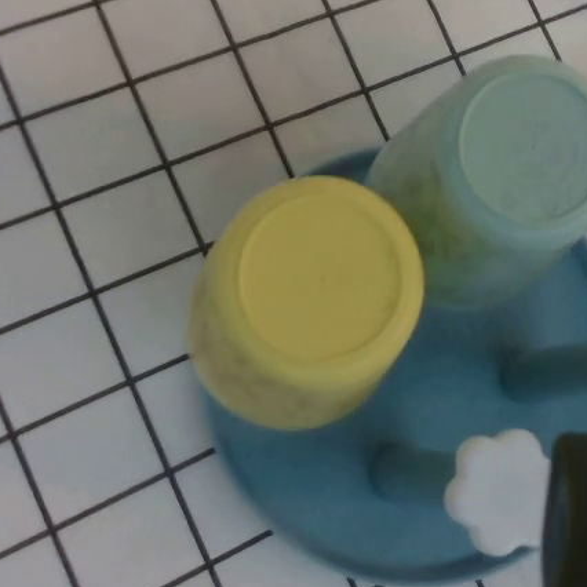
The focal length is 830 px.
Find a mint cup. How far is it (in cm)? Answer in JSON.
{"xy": [513, 178], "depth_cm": 23.5}
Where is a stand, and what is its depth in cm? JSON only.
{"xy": [575, 307], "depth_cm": 38.6}
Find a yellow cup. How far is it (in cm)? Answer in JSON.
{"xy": [313, 290], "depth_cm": 22.6}
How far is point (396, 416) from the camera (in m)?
0.364
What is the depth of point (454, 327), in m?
0.377
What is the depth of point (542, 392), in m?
0.332
